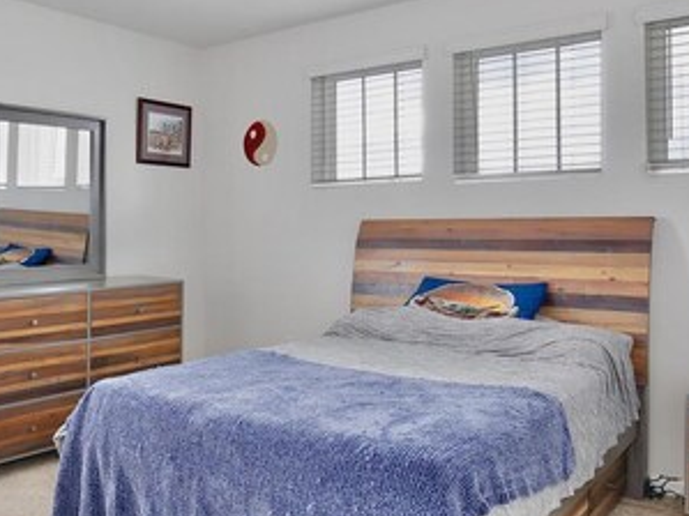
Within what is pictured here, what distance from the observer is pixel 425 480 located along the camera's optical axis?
1.92 meters

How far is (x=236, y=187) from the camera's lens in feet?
17.0

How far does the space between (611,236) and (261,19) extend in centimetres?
244

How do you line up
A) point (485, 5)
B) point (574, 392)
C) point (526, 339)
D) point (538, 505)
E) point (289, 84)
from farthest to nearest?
1. point (289, 84)
2. point (485, 5)
3. point (526, 339)
4. point (574, 392)
5. point (538, 505)

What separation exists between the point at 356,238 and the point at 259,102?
1.23 meters

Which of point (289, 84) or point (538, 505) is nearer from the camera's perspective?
point (538, 505)

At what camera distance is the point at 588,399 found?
2921mm

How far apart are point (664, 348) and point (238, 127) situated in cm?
298

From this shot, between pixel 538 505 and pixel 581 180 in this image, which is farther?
pixel 581 180

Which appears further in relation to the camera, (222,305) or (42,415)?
(222,305)

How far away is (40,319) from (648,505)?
9.95 feet

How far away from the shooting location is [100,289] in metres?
3.98

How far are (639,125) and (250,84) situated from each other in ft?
8.28

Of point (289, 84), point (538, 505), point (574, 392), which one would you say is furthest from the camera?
point (289, 84)

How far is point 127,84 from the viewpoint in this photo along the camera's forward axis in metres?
4.70

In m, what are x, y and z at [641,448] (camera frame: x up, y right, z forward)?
(-0.88, 1.36, 3.72)

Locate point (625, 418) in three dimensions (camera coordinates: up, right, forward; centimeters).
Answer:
(-68, 119, 342)

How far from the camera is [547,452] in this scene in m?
2.43

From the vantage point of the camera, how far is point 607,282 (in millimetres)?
3755

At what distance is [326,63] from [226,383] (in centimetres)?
268

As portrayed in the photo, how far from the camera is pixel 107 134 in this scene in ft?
15.0

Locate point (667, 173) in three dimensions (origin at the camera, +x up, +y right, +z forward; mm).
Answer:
(408, 1500, 3717)

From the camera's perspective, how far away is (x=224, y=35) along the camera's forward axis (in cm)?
497
